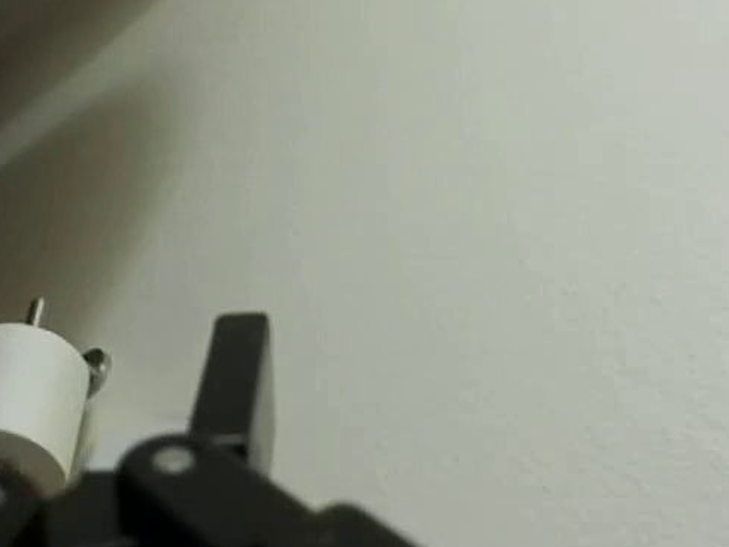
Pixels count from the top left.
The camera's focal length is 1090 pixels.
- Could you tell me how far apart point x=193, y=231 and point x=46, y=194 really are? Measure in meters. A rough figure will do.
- approximately 0.35 meters
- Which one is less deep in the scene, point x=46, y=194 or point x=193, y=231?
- point x=193, y=231
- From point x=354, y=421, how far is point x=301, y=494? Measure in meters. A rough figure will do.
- approximately 0.06 meters
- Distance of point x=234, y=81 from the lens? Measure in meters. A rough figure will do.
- approximately 1.16 meters
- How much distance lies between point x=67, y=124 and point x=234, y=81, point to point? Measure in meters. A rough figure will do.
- approximately 0.34 meters
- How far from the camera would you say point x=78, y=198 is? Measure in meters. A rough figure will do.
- approximately 1.24 meters
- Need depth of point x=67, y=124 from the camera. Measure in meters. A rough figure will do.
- approximately 1.39 meters
